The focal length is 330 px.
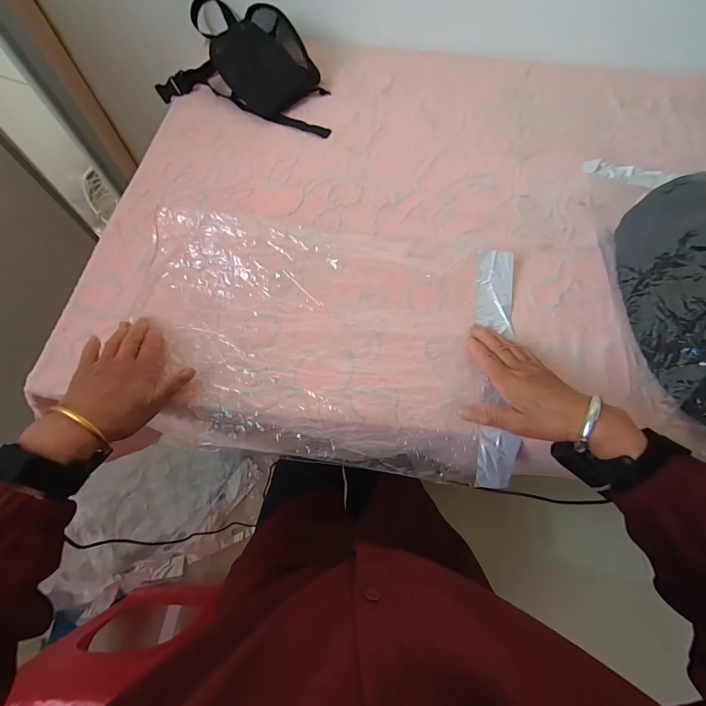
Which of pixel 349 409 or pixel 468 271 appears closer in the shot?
pixel 349 409

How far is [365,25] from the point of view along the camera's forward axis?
947mm

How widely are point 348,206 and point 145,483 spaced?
93.6 cm

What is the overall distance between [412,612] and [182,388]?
312 millimetres

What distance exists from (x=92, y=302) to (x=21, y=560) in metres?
0.296

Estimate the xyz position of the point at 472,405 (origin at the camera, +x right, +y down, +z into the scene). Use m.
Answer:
(0.125, 0.055, 0.343)

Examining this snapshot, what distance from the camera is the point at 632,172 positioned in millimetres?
491

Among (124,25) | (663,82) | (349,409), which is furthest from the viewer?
(124,25)

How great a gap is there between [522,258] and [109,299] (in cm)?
56.4

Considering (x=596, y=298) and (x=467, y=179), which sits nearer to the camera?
(x=596, y=298)

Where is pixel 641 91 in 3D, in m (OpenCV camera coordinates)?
(0.556, -0.505, 0.632)

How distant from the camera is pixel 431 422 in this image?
1.222 ft

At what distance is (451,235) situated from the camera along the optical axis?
48.7 centimetres

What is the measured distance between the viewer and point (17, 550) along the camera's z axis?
0.757 ft

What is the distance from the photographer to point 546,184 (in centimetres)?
53.0

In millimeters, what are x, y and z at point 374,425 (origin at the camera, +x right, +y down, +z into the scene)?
(24, 82, 372)

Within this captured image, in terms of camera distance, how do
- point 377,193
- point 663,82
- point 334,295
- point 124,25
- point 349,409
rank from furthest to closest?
1. point 124,25
2. point 663,82
3. point 377,193
4. point 334,295
5. point 349,409

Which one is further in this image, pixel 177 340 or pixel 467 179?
pixel 467 179

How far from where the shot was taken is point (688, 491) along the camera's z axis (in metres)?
0.252

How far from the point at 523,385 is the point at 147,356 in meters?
0.408

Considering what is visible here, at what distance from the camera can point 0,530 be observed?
0.742 feet

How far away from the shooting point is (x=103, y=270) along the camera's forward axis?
43.6 cm

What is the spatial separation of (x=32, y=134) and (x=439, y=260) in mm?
1240
